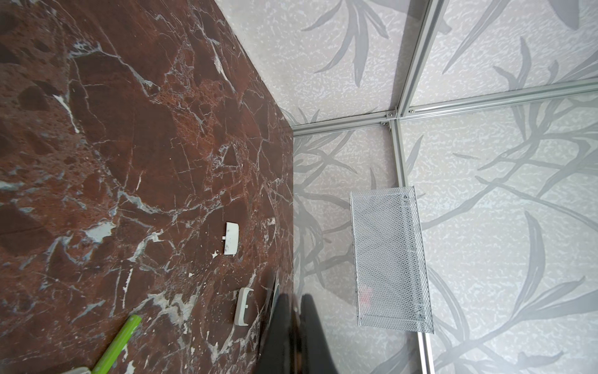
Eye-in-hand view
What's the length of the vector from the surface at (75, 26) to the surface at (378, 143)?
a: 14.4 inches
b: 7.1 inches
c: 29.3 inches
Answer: c
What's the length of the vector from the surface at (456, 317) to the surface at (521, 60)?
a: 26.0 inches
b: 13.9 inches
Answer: a
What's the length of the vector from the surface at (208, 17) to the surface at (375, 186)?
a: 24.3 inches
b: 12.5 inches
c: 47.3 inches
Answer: a
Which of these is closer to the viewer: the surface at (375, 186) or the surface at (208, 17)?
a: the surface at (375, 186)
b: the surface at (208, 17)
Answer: b
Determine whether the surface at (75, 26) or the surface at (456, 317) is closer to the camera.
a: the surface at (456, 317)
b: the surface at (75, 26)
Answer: b
